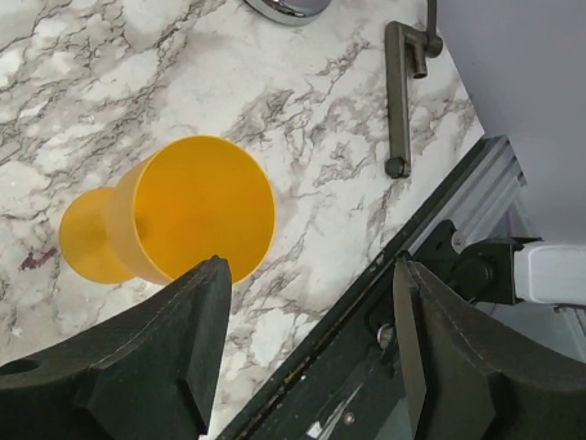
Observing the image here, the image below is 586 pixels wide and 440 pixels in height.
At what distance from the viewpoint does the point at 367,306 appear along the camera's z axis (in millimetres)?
563

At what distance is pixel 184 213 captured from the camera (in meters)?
0.344

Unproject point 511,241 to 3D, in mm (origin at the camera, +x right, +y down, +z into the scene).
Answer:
(229, 23, 512)

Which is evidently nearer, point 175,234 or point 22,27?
point 175,234

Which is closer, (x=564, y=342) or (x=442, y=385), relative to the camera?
(x=442, y=385)

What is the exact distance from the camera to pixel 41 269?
0.375 metres

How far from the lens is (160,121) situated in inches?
17.18

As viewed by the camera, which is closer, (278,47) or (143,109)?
(143,109)

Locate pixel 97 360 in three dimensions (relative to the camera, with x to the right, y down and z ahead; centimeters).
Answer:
(-3.0, 2.2, 8.0)

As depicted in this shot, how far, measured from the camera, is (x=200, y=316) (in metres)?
0.120

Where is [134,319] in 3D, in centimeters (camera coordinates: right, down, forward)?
(-3.1, 1.9, 10.1)

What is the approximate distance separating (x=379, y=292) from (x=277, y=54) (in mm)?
282

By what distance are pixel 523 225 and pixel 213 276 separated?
0.764m

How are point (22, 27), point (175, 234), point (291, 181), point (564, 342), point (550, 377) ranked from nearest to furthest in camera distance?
point (550, 377), point (175, 234), point (22, 27), point (291, 181), point (564, 342)

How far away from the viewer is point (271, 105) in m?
0.507

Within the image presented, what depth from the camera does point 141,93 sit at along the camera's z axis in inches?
16.85

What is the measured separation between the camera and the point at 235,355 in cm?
46.1

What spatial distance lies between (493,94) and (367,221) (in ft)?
1.066

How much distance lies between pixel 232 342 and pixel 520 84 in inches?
21.19

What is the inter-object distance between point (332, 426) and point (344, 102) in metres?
0.348

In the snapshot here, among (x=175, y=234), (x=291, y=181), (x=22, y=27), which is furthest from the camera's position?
(x=291, y=181)

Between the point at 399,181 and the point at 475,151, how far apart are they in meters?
0.190

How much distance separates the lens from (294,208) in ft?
1.687
